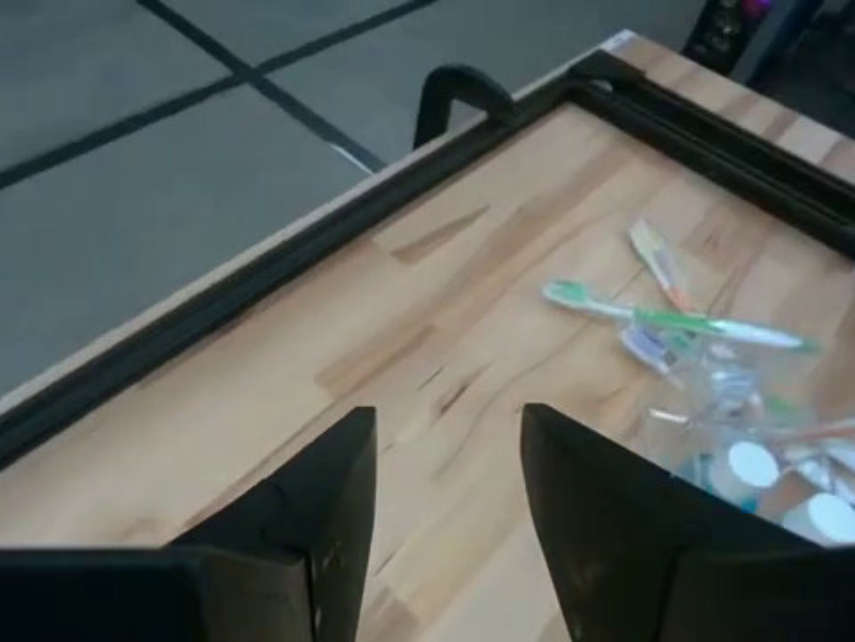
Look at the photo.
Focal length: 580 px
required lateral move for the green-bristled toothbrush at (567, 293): right
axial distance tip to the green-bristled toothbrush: 32 centimetres
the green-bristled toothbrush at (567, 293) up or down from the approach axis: down
